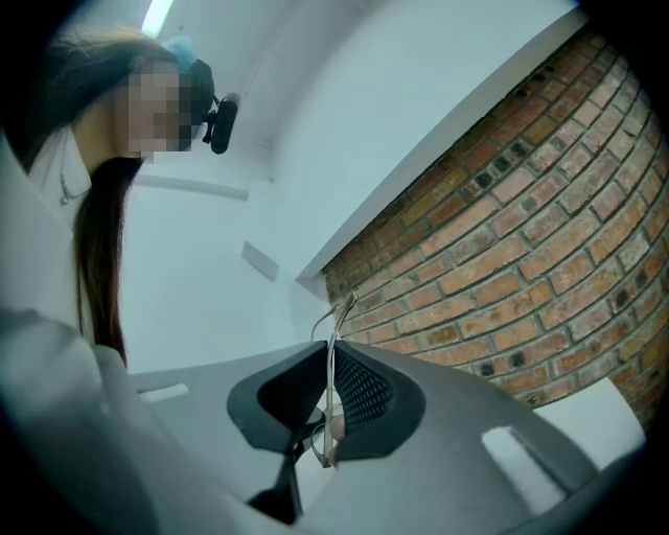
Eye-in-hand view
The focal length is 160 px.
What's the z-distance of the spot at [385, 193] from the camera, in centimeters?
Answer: 41.6
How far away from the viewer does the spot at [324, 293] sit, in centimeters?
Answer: 77.1
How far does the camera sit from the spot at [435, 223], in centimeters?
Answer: 39.4
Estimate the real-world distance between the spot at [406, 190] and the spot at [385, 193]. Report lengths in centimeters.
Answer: 11.1
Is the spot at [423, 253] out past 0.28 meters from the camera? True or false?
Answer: True
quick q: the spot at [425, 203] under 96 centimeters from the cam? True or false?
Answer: True
